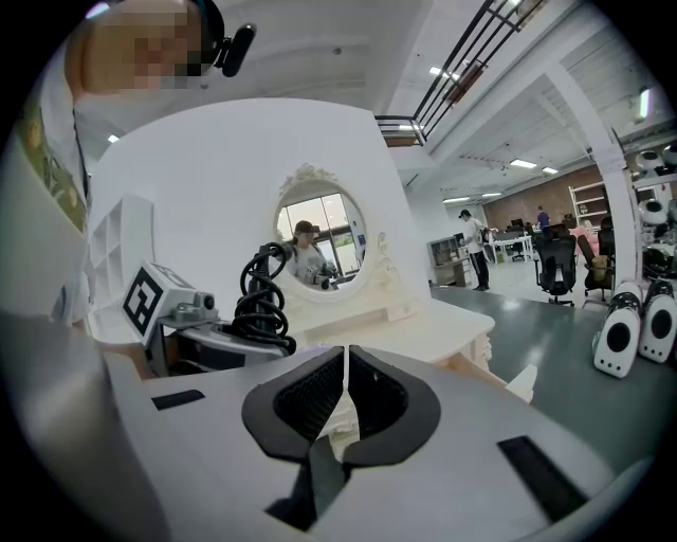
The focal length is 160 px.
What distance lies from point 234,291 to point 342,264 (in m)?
0.571

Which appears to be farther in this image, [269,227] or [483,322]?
[269,227]

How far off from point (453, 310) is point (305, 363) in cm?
72.0

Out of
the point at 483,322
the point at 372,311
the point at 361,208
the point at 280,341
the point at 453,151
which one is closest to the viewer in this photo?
the point at 280,341

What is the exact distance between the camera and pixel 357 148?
788 mm

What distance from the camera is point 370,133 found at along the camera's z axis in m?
0.811

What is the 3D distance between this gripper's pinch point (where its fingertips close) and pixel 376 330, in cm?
59.6

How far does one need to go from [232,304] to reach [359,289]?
2.113ft

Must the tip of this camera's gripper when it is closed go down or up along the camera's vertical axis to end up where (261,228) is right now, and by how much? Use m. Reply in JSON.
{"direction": "up", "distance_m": 0.260}

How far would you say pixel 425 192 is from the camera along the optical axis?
3.665 m

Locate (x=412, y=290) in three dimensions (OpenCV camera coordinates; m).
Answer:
(0.371, 0.110, 0.818)

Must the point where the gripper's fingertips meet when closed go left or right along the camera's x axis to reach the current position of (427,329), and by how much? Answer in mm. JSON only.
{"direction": "right", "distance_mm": 320}

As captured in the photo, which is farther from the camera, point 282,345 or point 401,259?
point 401,259

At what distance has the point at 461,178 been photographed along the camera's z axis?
3.342 metres

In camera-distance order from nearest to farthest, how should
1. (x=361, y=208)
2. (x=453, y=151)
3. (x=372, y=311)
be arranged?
(x=372, y=311), (x=361, y=208), (x=453, y=151)

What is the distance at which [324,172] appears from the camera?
0.731 meters

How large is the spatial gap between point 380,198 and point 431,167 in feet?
8.426

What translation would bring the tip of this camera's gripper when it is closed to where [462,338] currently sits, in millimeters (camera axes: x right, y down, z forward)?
(382, 160, 305)

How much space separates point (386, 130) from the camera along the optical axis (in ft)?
7.883

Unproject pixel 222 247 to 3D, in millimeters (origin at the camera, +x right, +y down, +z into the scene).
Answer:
(-612, -117, 704)

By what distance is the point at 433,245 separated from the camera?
3522 mm

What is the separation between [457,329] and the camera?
0.461 m

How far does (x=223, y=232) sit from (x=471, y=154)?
3.958 metres

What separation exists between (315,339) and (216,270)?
23.91 inches

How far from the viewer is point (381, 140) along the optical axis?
82.1cm

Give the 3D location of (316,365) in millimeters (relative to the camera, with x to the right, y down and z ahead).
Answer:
(-13, 48, 74)

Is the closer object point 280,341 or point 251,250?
point 280,341
